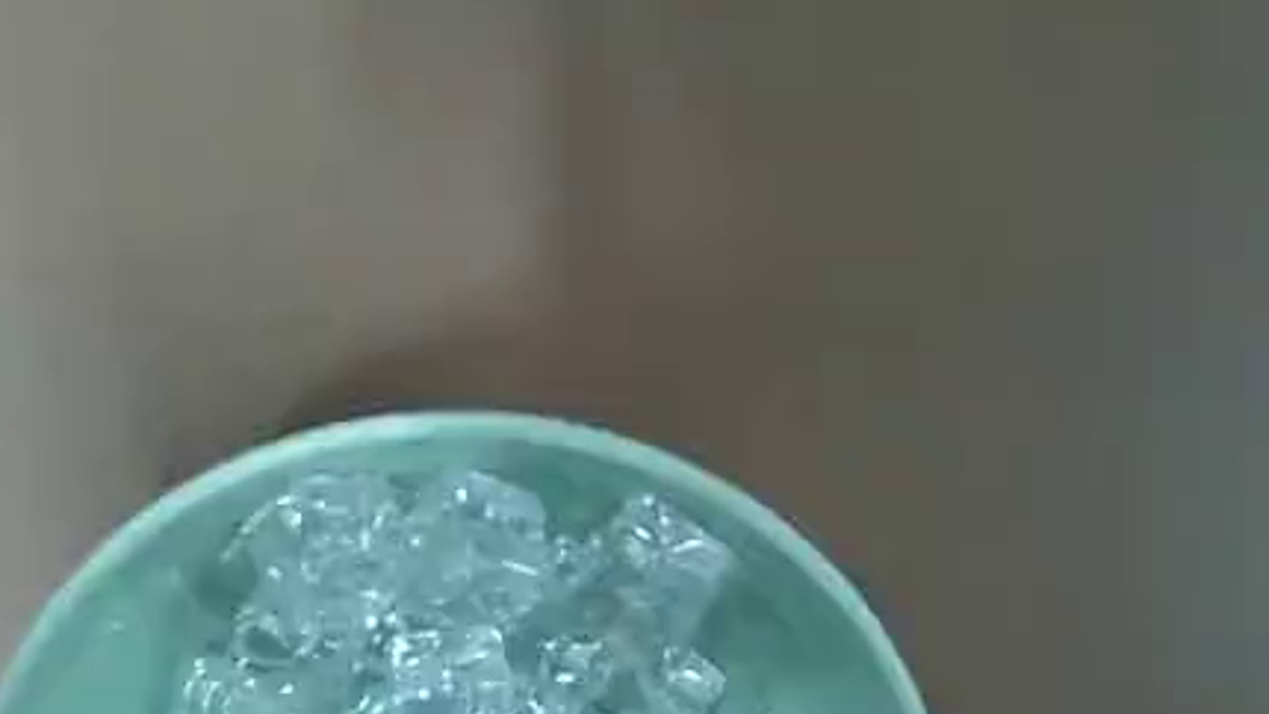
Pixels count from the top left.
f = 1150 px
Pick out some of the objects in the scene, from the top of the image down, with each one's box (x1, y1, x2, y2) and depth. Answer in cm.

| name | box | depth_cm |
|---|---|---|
| clear ice cube | [407, 469, 555, 625] | 18.3 |
| clear ice cube | [570, 496, 735, 655] | 17.8 |

